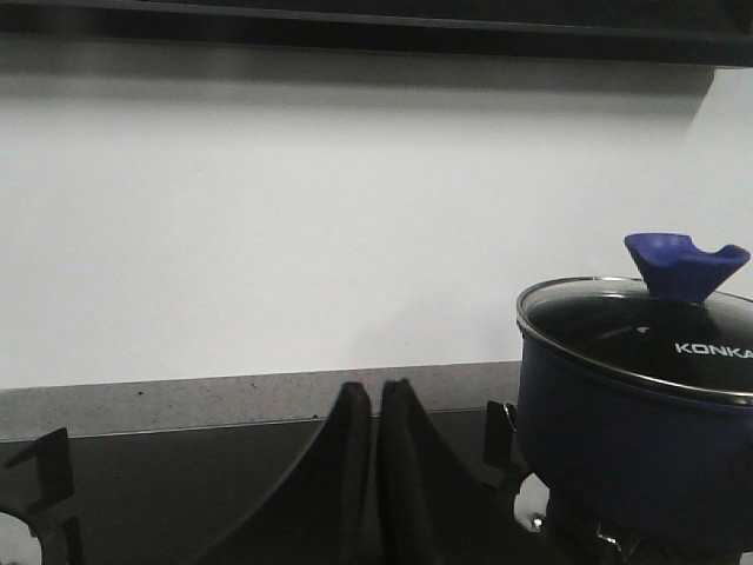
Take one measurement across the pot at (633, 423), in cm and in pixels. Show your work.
True size ≈ 15.3 cm
Opposite edges: (634, 236), (634, 534)
Apparent size = 534 - 236 = 298 px
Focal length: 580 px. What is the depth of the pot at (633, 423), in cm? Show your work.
Depth = focal length · true size / apparent size = 580 · 15.3 / 298 = 29.8 cm
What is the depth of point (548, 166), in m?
0.573
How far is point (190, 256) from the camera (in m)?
0.534
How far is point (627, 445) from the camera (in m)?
0.277
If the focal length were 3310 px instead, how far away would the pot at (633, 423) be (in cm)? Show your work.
Depth = focal length · true size / apparent size = 3310 · 15.3 / 298 = 169.9 cm
